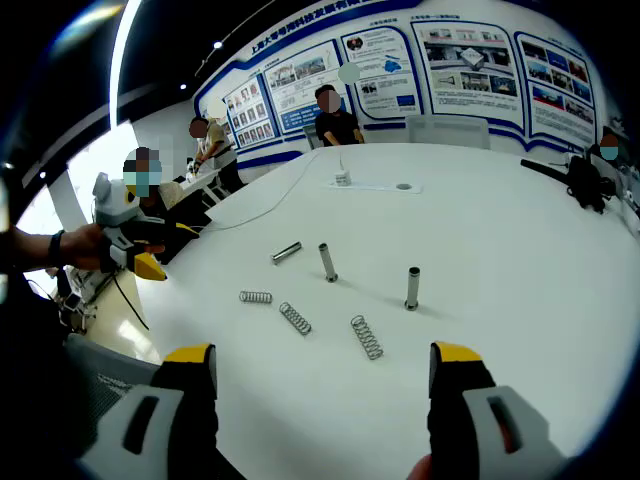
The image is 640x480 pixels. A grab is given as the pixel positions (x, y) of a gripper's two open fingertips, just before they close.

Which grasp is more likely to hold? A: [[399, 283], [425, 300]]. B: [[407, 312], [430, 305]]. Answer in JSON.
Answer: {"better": "A", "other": "misses"}

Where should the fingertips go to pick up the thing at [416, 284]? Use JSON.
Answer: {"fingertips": [[401, 293], [423, 288]]}

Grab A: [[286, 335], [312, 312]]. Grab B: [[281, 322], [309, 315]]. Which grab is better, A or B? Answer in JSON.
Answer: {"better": "A", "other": "slips"}

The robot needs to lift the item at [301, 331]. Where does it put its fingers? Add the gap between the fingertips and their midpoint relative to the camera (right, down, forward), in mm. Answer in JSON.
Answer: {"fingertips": [[283, 328], [306, 310]], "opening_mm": 37, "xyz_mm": [-36, 88, 248]}

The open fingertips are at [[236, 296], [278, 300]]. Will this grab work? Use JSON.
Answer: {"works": true}

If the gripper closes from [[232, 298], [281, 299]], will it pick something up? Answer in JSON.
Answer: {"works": true}

